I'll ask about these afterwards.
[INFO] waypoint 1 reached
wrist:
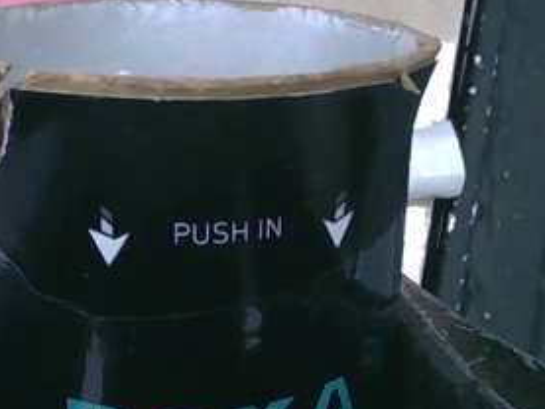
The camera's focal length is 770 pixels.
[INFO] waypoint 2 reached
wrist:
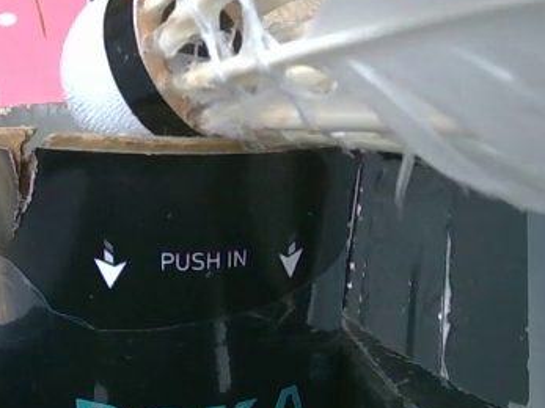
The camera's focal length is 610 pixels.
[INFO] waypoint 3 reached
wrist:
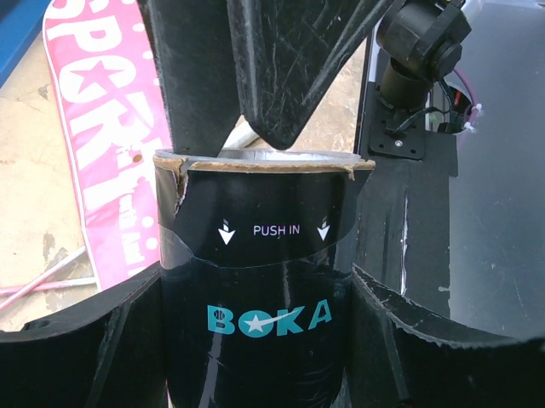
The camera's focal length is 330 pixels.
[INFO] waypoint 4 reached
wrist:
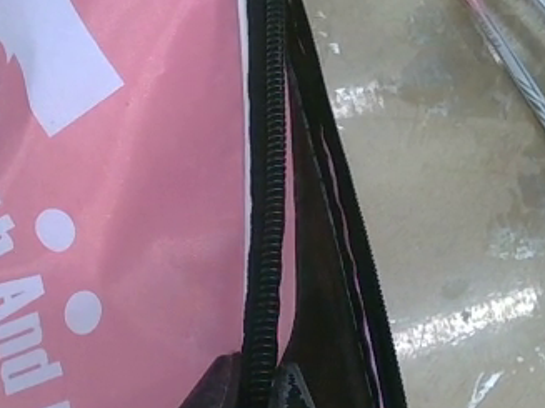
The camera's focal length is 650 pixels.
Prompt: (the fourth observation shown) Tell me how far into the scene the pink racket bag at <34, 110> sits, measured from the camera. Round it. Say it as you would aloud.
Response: nineteen centimetres

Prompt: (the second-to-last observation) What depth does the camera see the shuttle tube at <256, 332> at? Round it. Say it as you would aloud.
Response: nine centimetres

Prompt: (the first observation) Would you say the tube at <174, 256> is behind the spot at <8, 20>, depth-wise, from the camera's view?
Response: no

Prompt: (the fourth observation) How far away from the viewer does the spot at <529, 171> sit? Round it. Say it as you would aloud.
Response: thirty-one centimetres

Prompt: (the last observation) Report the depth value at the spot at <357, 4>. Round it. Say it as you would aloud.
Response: thirty centimetres

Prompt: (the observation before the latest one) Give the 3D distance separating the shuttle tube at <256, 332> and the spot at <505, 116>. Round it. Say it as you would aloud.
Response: fifty-one centimetres

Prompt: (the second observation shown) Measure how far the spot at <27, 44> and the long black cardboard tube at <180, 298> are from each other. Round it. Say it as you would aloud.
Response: forty-one centimetres

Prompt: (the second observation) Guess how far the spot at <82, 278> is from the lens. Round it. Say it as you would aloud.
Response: eight centimetres

